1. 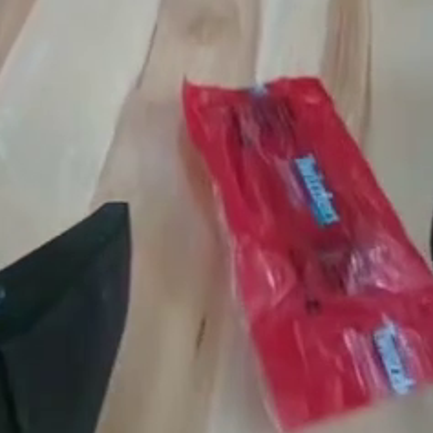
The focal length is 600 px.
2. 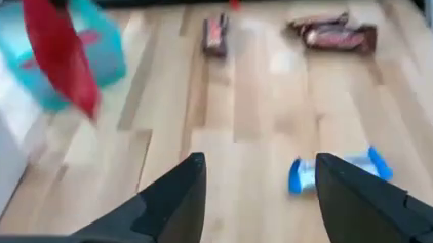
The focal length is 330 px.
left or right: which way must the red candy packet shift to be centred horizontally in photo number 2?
right
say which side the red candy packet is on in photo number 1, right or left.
right
